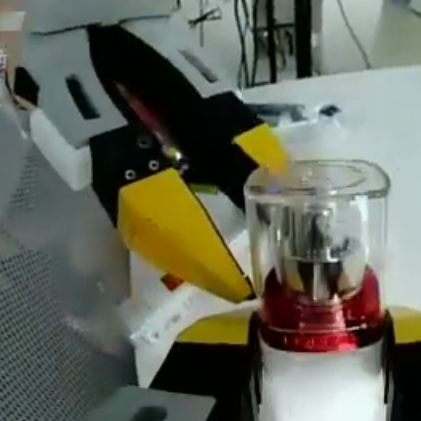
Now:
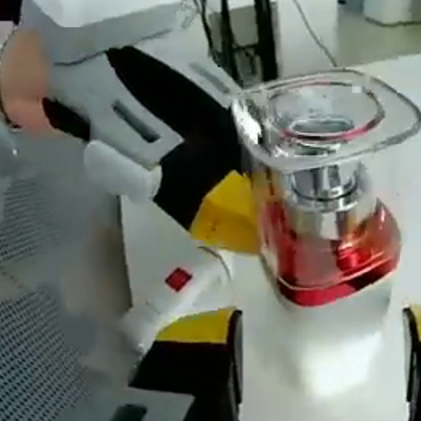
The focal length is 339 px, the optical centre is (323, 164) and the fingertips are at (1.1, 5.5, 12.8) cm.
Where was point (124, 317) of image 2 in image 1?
[120, 306]
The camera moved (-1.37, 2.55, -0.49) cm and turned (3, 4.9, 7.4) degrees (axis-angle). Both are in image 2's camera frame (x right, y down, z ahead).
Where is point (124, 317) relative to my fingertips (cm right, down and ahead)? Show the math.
Match in image 1: (120, 306)
Lens distortion: too large to triangulate
Estimated depth ~ 17.0 cm
Right of the camera ~ -12.5 cm
Down from the camera ~ 9.7 cm
Offset = (right, down, depth) - fingertips = (-12.5, 9.7, 17.0) - (1.1, 5.5, 12.8) = (-13.6, 4.2, 4.2) cm
Would the fingertips close on that exact spot? no
